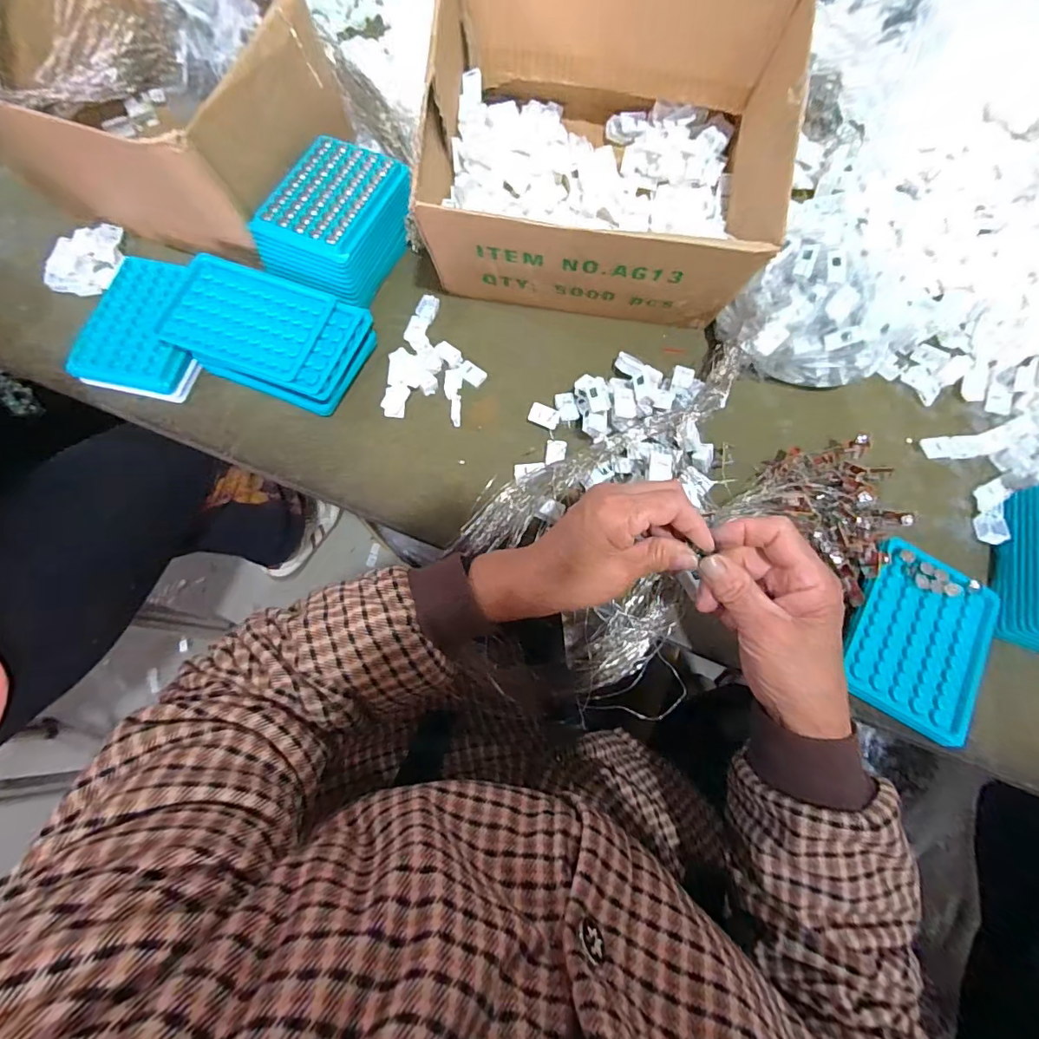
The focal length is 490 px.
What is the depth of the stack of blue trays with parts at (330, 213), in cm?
46.6
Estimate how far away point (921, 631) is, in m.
0.38
